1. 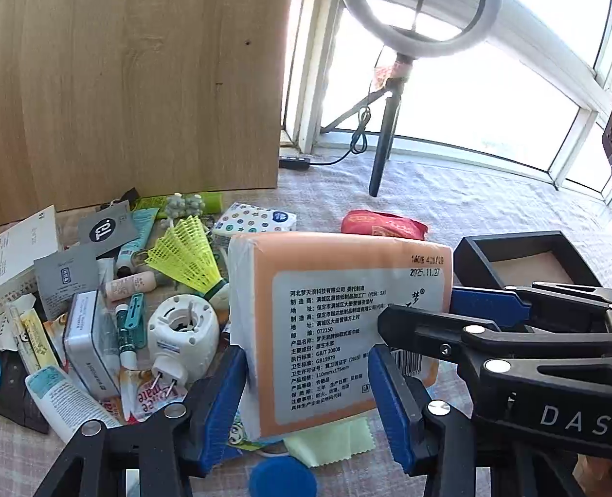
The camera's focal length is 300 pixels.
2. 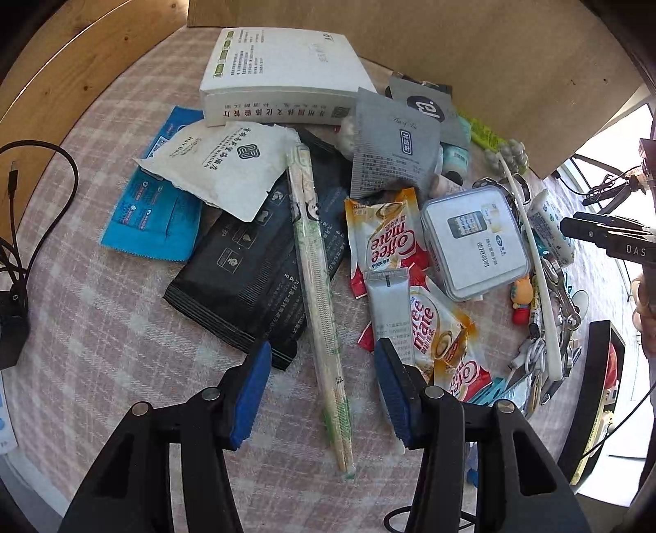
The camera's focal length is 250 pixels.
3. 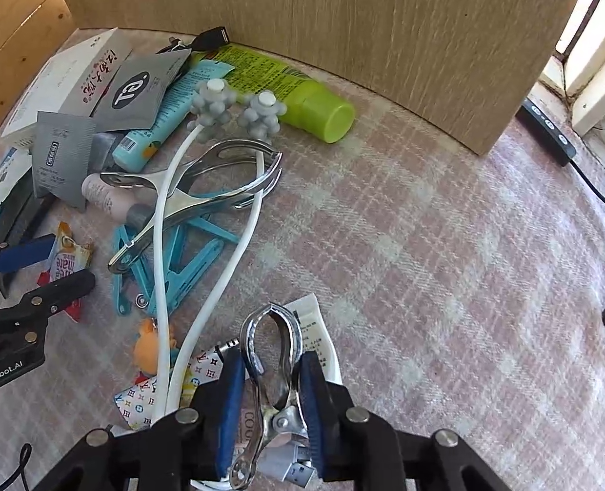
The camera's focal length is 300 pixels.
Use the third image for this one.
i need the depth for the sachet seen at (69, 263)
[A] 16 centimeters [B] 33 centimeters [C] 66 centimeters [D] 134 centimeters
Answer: [A]
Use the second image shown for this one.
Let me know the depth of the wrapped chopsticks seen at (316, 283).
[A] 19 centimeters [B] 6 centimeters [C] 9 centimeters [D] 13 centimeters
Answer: [D]
